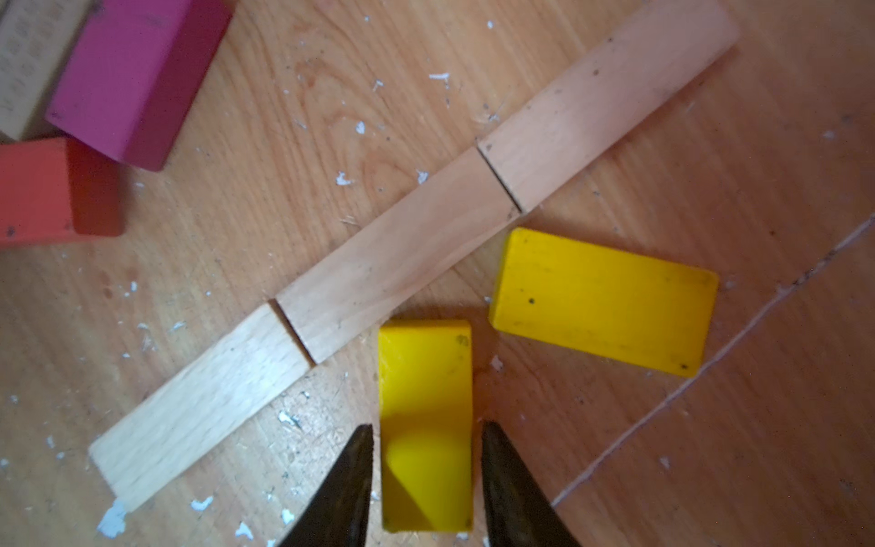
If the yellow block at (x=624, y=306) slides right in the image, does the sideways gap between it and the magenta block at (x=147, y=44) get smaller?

No.

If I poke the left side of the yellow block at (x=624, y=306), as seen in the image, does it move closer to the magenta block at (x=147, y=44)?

No.

